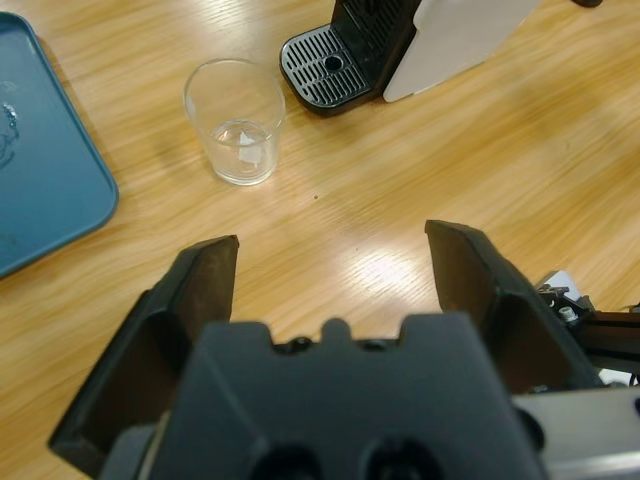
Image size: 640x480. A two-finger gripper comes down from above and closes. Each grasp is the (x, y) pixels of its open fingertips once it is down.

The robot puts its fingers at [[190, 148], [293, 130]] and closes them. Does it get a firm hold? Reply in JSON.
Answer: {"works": true}

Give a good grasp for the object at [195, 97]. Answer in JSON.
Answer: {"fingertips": [[179, 115], [290, 112]]}

